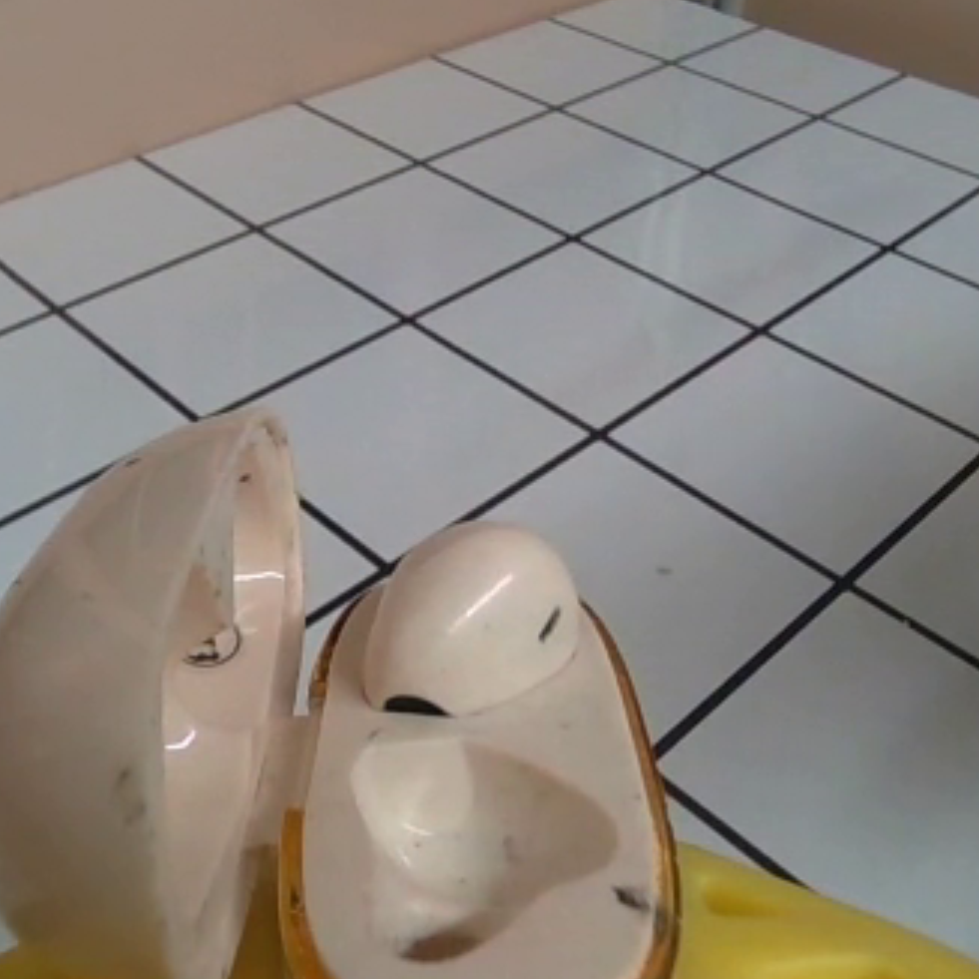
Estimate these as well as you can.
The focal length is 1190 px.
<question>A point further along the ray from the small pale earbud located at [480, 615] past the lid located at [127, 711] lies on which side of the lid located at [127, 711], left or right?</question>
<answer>left</answer>
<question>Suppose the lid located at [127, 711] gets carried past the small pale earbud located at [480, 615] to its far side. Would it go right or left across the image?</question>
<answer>right</answer>
